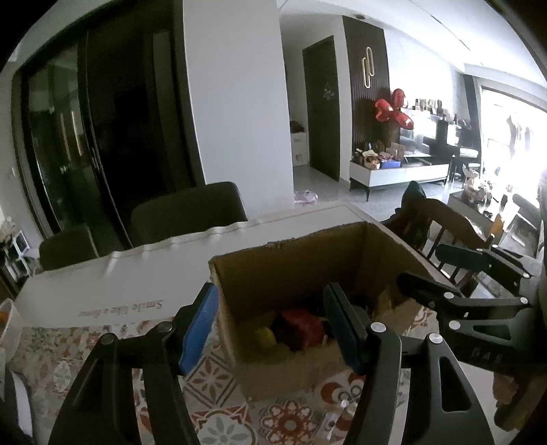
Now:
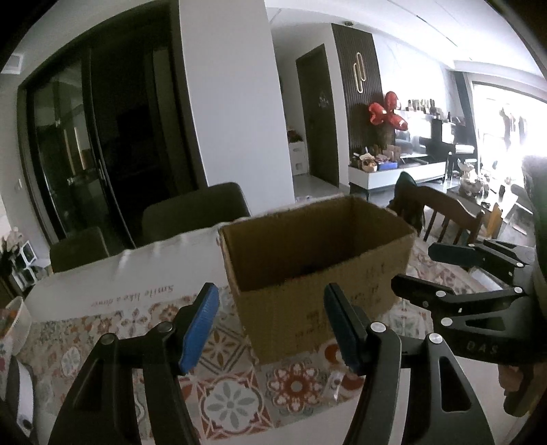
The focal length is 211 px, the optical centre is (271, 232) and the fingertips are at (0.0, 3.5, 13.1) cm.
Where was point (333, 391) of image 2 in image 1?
[327, 433]
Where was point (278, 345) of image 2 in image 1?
[272, 381]
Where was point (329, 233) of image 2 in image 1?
[334, 261]
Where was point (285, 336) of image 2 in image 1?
[280, 371]
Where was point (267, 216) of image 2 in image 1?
[268, 245]
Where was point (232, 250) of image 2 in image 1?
[224, 281]
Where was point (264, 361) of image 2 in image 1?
[257, 397]
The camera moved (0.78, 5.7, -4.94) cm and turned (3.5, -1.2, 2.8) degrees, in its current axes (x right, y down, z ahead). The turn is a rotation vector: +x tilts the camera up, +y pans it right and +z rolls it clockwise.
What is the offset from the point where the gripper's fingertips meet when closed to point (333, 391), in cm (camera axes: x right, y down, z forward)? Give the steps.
In image 1: (327, 433)
Lens distortion: too large to triangulate
Depth by eye ≈ 19.5 cm
Right of the camera ≈ 7.7 cm
Down from the camera ≈ 19.5 cm
Offset = (right, down, depth) − fingertips = (7.7, 19.5, 19.5) − (0.0, 3.5, 13.1) = (7.7, 16.0, 6.4) cm
Between the fingers? no
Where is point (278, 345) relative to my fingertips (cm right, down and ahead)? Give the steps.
In image 1: (272, 381)
Lens distortion: too large to triangulate
Depth by eye ≈ 23.3 cm
Right of the camera ≈ 0.9 cm
Down from the camera ≈ 13.9 cm
Offset = (right, down, depth) − fingertips = (0.9, 13.9, 23.3) − (0.0, 3.5, 13.1) = (0.9, 10.4, 10.2) cm
Between the fingers? no
